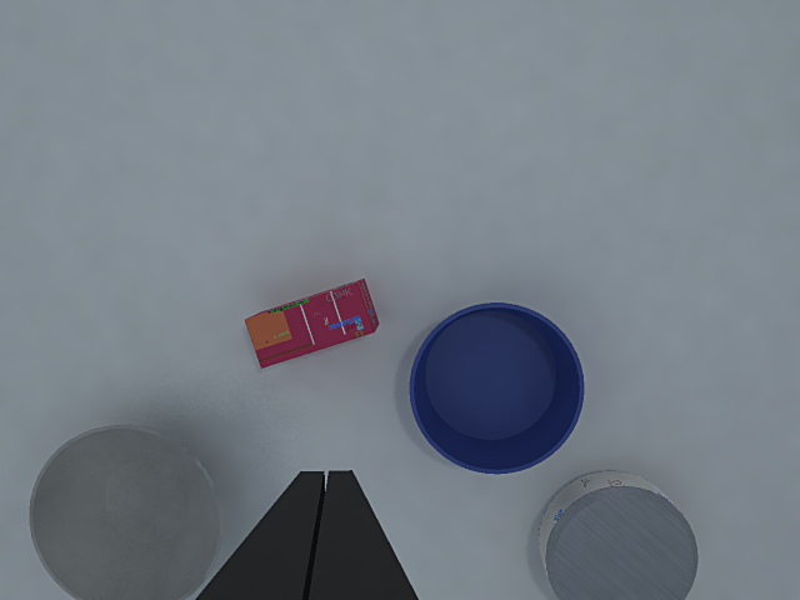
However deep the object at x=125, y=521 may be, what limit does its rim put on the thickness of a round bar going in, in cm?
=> 10.9
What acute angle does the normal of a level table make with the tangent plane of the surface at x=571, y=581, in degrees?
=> 90
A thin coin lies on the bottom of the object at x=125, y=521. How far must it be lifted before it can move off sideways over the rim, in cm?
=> 3.1
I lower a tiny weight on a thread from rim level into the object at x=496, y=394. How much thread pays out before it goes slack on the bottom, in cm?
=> 3.7
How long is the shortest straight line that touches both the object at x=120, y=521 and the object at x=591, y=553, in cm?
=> 18.4
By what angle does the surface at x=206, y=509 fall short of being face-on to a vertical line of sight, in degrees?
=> 45
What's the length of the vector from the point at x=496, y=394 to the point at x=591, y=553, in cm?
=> 10.2
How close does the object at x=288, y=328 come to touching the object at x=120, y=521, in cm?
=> 6.5
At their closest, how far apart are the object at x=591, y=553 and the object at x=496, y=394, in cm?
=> 3.4
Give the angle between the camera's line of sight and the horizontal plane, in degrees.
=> 84
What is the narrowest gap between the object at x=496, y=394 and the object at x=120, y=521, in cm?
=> 12.1
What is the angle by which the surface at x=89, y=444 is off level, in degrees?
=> 53
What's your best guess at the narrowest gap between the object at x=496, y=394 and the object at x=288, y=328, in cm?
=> 2.6
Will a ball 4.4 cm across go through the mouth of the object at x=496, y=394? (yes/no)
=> yes
